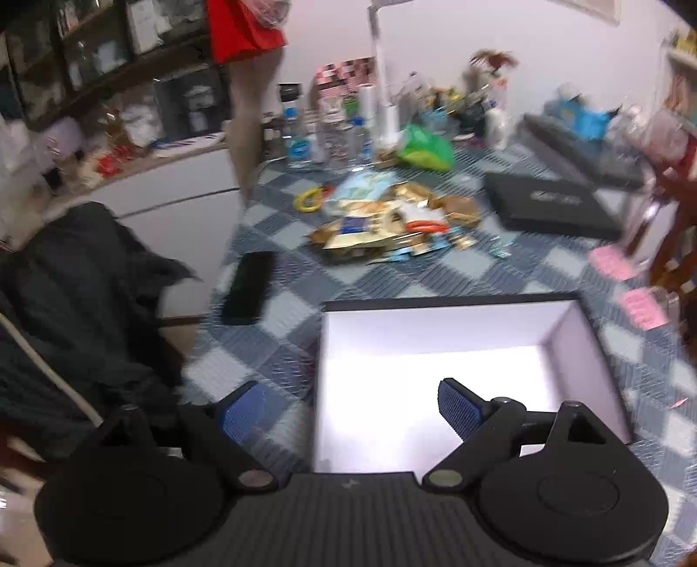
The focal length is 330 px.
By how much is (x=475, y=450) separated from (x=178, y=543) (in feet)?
0.216

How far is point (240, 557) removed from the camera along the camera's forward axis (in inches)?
1.37

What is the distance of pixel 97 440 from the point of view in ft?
0.196

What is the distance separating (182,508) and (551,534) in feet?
0.213

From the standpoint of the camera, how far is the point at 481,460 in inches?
2.45

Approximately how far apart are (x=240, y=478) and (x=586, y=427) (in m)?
0.093

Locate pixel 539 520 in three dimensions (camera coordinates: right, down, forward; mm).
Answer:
(33, 40, 39)

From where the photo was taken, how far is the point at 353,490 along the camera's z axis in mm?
54

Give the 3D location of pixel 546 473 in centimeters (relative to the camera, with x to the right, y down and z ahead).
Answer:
(4.1, 3.8, 5.2)

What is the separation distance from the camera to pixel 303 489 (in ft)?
0.177

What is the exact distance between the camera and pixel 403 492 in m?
0.053

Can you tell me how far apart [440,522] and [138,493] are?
0.057m

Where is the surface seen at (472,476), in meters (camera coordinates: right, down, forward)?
(0.025, 0.038, 0.057)

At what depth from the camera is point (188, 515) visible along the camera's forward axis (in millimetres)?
41

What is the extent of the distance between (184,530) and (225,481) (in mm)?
19

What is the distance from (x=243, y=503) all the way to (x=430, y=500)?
0.114 ft

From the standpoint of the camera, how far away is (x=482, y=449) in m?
0.067

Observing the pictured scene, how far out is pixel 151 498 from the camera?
0.043 m
